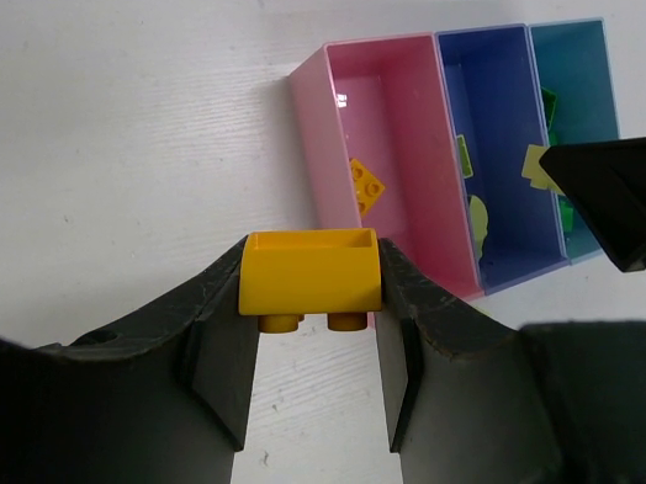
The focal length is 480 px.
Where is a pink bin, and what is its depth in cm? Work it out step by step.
Location: (369, 96)
Edges: (311, 188), (456, 158)
Apparent size = sqrt((456 - 311)^2 + (188 - 158)^2) = 148 px
True size: about 9.8 cm
Depth = focal length * true size / apparent size = 480 * 9.8 / 148 = 31.8 cm
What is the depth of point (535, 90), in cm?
32.2
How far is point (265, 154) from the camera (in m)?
0.326
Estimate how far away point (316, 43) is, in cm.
34.0
